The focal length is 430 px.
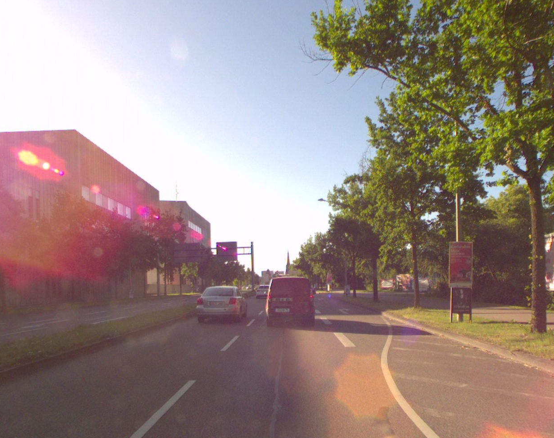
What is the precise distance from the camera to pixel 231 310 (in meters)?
16.1

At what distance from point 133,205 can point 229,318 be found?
65.7 m

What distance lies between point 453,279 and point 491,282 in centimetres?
1829

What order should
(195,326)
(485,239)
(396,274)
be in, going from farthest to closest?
(396,274) → (485,239) → (195,326)

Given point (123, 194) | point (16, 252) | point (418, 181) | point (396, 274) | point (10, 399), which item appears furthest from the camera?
point (123, 194)

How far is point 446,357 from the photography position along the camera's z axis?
8209 millimetres

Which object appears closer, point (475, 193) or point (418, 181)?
point (418, 181)

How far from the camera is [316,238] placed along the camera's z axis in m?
69.6

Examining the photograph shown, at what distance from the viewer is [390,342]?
10.4 meters

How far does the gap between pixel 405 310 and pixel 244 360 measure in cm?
1256

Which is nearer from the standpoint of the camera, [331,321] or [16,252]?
[331,321]

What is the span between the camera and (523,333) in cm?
1009

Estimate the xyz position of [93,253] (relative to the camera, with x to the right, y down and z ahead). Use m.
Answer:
(-17.81, 3.45, 42.78)

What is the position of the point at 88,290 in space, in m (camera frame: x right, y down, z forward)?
(-25.12, 9.54, 58.06)

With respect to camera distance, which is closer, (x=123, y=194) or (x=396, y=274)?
(x=396, y=274)

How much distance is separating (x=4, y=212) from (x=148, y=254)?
3207cm

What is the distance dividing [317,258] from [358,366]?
61479 mm

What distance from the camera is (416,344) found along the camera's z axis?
10.2 metres

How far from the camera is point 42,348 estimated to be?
8.61 m

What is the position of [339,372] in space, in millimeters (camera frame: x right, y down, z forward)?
(1067, 2558, 7040)

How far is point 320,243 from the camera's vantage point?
6837cm

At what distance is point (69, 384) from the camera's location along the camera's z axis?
6490 mm

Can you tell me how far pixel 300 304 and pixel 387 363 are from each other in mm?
6928
